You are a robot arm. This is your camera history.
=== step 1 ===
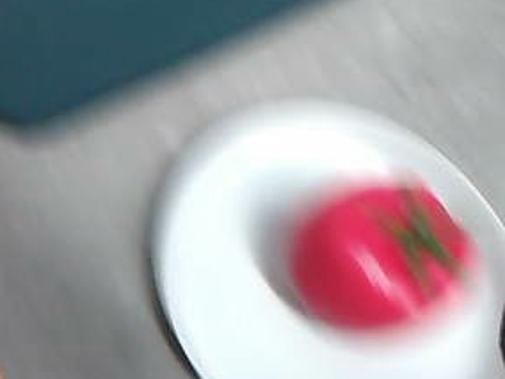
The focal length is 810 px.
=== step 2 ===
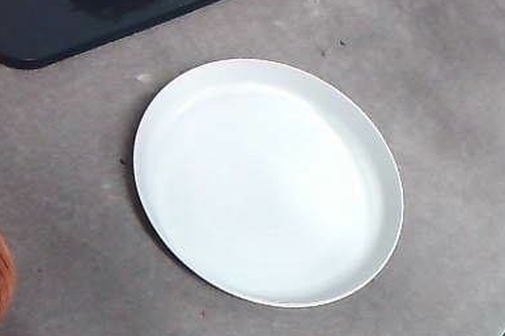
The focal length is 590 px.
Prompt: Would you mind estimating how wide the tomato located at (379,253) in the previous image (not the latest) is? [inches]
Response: My estimate is 3.0 inches.

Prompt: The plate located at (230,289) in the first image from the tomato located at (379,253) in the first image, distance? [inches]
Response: The distance is about 3.0 inches.

